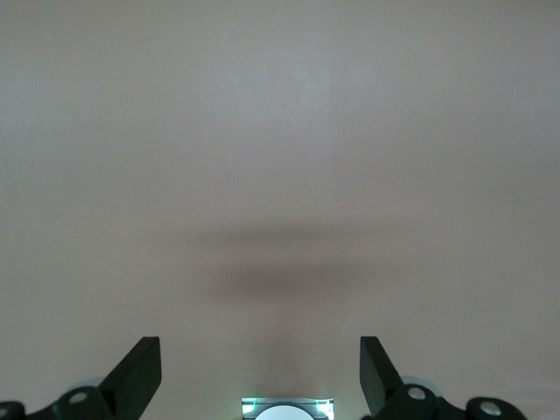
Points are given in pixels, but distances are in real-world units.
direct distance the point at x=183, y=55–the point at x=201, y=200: 10.0 inches.
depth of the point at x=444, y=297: 25.9 inches.
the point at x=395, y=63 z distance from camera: 22.6 inches.
